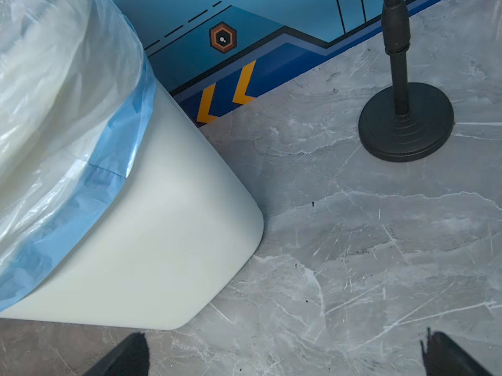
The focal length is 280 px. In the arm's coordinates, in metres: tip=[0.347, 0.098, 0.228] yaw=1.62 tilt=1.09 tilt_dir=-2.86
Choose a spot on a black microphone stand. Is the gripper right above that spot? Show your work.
Black microphone stand: at (404, 124)
Where the gripper would land: (377, 367)
Offset right in the picture ~ 0.079 m
Offset up in the picture ~ 0.239 m
Picture right, in the arm's axes = (cos(yaw), sin(yaw)) = (cos(1.62), sin(1.62)) = (-0.049, 0.999)
Picture up, in the arm's axes = (-sin(yaw), cos(yaw)) = (-0.999, -0.049)
Move = offset right * picture right + offset up * picture up = 0.079 * (-0.049, 0.999) + 0.239 * (-0.999, -0.049) = (-0.243, 0.067) m
Target = tip + move = (0.347, 0.098) + (-0.243, 0.067) = (0.104, 0.165) m
Length of the move = sqrt((-0.243)**2 + 0.067**2) = 0.252 m
Lined up (within 0.02 m)? 0.252 >= 0.02, so no
